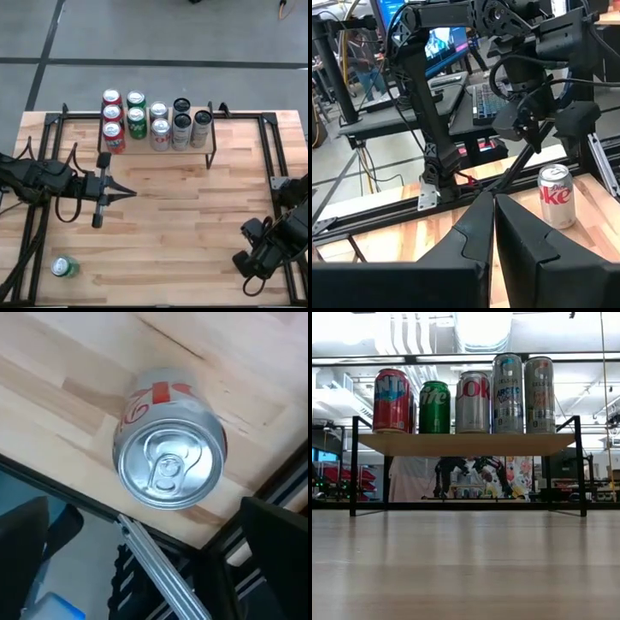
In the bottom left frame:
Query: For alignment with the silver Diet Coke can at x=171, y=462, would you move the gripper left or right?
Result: right
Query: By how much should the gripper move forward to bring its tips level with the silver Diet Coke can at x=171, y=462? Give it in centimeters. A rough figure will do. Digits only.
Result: 5
